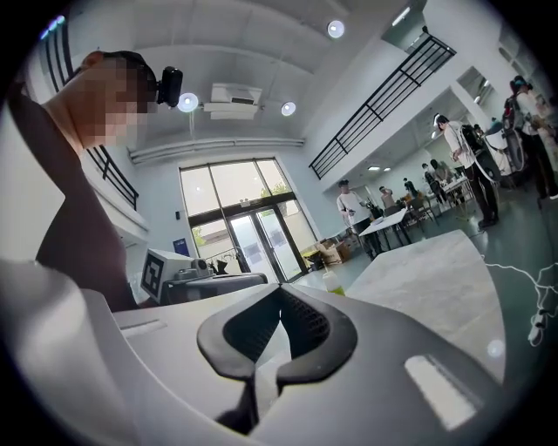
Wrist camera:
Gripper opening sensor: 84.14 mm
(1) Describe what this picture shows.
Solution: A fisheye view from a gripper shows a person with a head-mounted device on the left, a pale table surface on the right, and several people standing around tables in a bright, high-ceilinged hall with glass doors.
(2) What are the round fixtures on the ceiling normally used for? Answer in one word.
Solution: Lighting
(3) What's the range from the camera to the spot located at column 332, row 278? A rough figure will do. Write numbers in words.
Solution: forty-two centimetres
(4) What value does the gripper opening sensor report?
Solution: 84.14 mm
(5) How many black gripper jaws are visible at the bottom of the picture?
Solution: There are two black gripper jaws.
